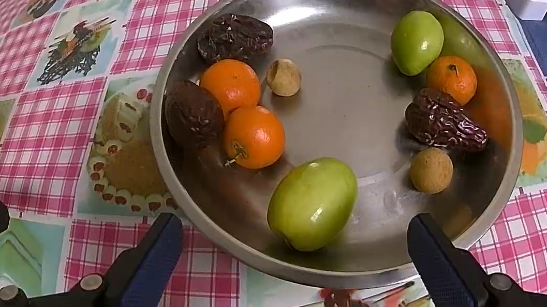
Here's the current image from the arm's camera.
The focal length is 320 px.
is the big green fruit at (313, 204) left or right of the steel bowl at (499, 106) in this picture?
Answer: left
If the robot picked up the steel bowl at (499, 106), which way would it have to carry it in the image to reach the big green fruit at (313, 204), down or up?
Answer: down
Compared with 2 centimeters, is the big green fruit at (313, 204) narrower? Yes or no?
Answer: no
